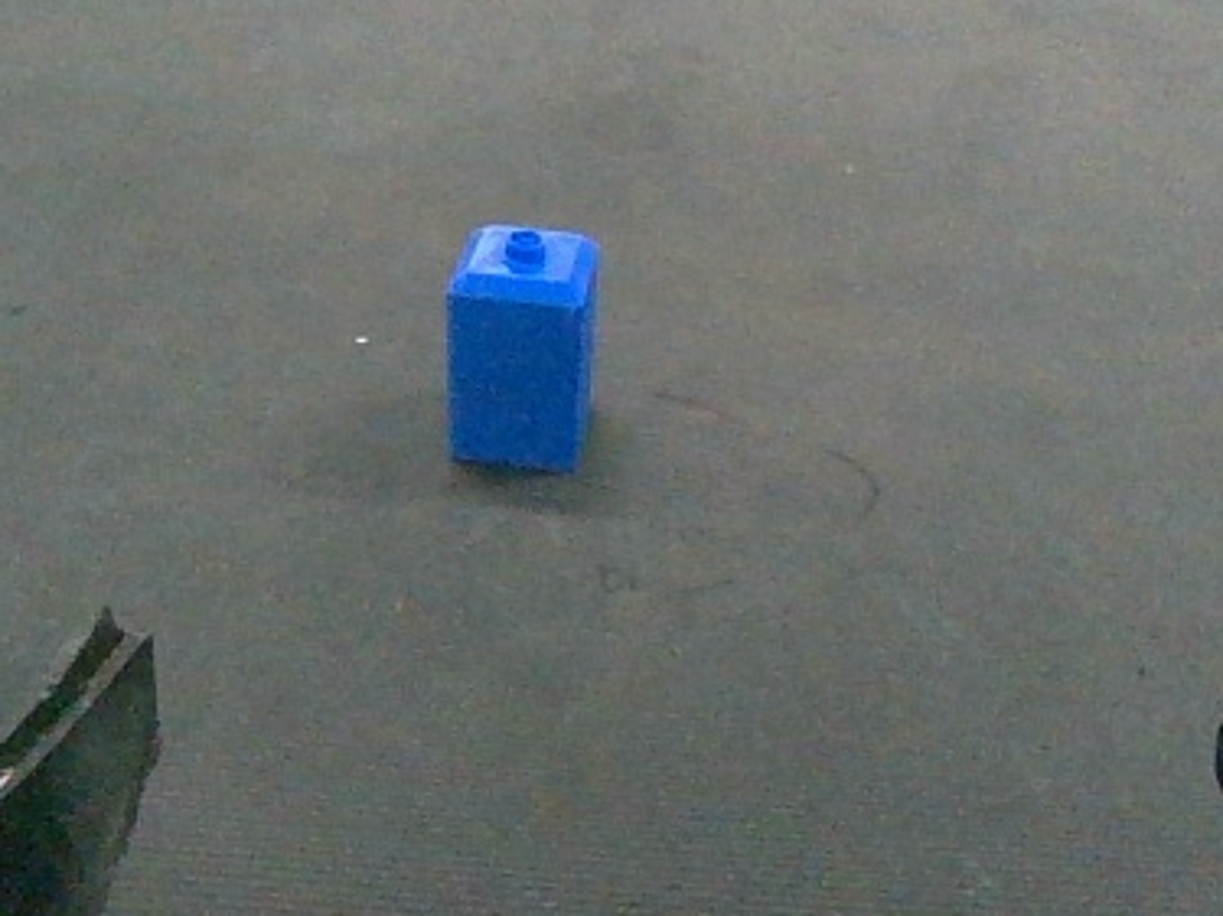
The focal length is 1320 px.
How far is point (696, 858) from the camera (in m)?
0.328
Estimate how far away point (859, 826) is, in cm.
33.7
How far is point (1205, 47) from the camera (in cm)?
91.5
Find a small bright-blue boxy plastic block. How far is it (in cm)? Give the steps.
Position in the image: (520, 301)
Endpoints: (515, 462), (525, 228)
Span in the image = √((525 - 515)² + (462 - 228)²) = 234 px
Actual span ≈ 8.0 cm
Distance = focal length × actual span / span in the image = 1320 × 8.0 / 234 = 45.1 cm
